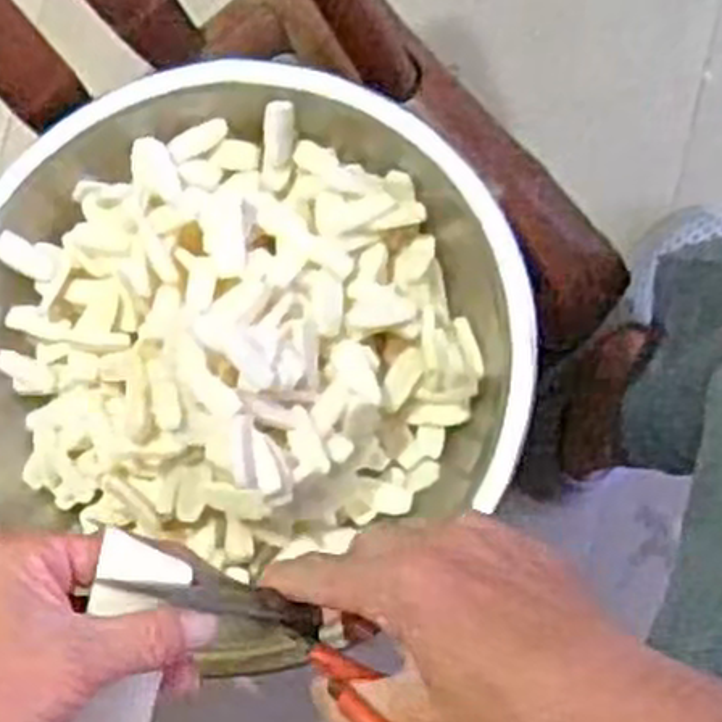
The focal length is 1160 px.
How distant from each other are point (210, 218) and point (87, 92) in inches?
4.99

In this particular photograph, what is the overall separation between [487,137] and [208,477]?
10.71 inches

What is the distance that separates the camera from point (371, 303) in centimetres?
65.7

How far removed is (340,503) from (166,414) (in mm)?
130

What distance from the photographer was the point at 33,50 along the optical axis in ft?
2.160

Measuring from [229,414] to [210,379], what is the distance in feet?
0.074

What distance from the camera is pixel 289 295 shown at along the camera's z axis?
2.114 ft

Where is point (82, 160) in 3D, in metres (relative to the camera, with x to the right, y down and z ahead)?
(-0.177, -0.127, 0.722)

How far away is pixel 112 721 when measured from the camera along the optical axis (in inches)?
18.26

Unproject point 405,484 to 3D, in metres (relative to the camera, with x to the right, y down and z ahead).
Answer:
(0.024, 0.071, 0.675)

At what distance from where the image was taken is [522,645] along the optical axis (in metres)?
0.415

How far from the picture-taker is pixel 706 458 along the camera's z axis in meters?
0.547

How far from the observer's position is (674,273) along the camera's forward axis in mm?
842

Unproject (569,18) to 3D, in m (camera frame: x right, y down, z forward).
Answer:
(0.182, -0.303, 1.060)

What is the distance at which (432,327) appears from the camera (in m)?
0.660

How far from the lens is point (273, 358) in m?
0.600

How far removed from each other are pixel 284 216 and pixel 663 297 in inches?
12.22
